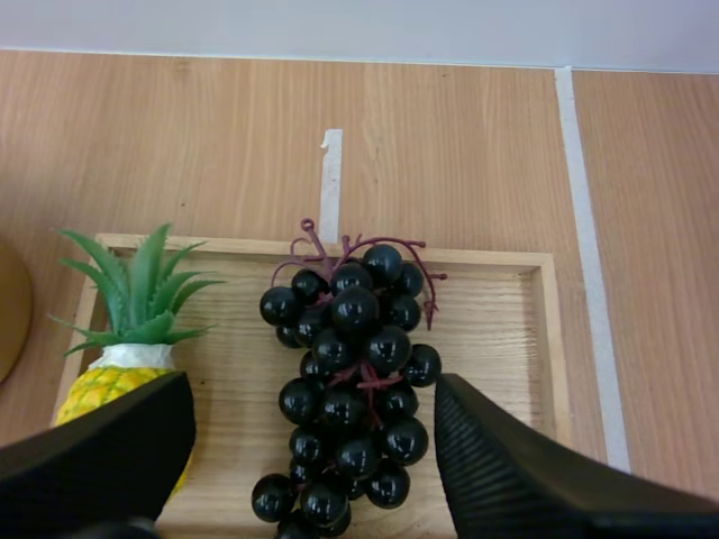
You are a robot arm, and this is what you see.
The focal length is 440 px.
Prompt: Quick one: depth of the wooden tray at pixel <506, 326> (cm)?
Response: 24.9

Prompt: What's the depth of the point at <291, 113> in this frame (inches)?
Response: 11.8

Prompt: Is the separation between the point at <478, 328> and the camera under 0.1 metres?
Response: no

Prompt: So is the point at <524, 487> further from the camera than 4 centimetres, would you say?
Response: yes

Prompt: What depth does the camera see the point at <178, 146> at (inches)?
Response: 11.5

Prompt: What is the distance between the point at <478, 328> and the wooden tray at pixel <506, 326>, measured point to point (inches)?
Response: 0.6

